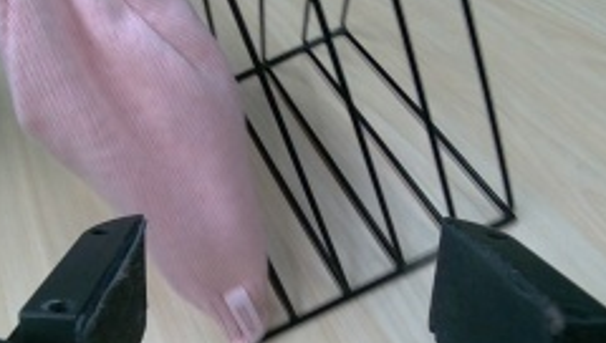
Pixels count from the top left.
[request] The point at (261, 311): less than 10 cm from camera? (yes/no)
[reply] No
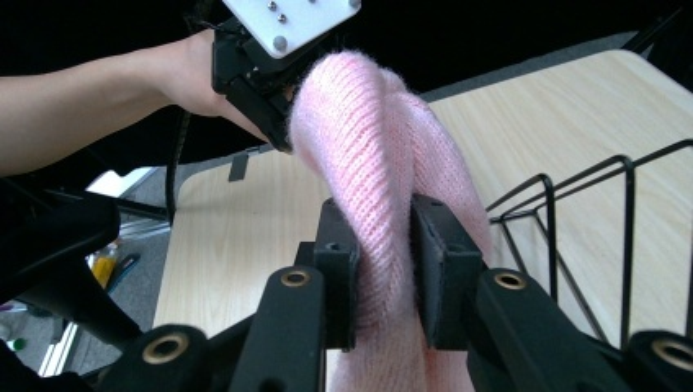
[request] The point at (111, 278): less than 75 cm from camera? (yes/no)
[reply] No
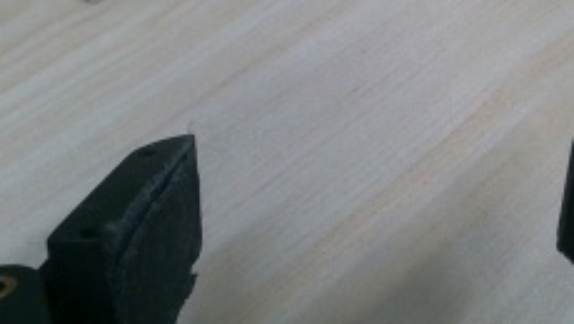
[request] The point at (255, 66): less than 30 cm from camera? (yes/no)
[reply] Yes
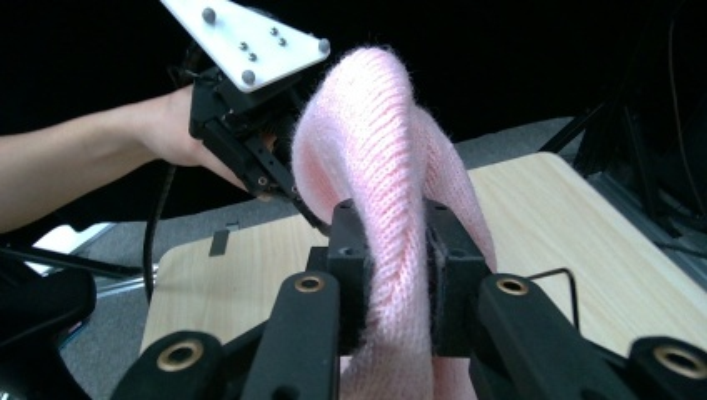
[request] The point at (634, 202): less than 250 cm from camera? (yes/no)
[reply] Yes
